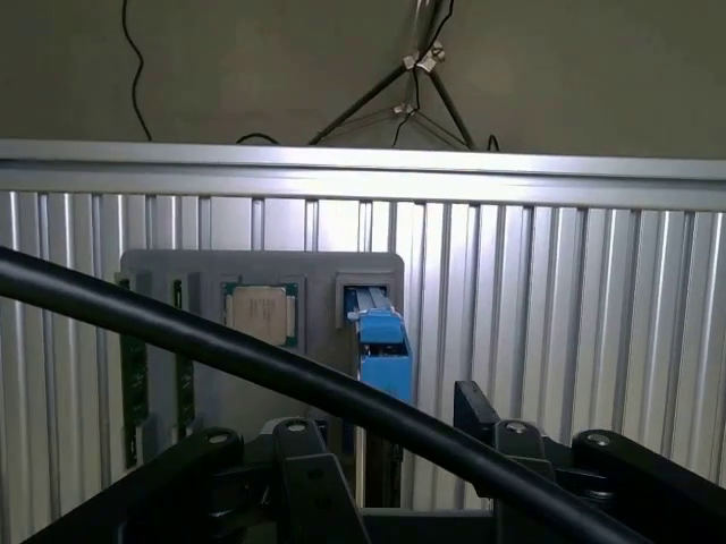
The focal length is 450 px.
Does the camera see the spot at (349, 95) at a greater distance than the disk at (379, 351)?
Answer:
yes
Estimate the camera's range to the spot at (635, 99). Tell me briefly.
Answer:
1.153 m, roughly.
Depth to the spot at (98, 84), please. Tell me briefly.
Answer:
Estimated at 1.132 m.
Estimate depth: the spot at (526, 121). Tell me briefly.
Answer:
The spot at (526, 121) sits about 1.149 m away.
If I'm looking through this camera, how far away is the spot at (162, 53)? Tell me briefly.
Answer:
The depth is 1.127 m.
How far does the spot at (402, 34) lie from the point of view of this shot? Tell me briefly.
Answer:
Estimated at 1.121 m.
